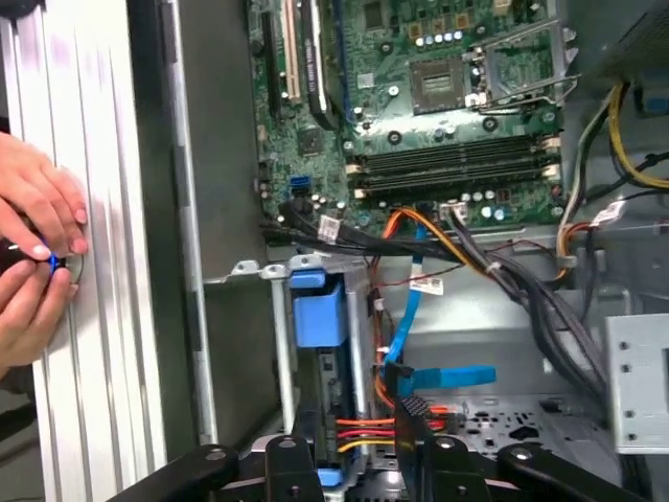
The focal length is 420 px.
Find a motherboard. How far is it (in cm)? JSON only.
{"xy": [419, 104], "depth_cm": 33.7}
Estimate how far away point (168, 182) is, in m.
0.214
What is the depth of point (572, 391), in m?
0.334
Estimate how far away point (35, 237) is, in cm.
37.9
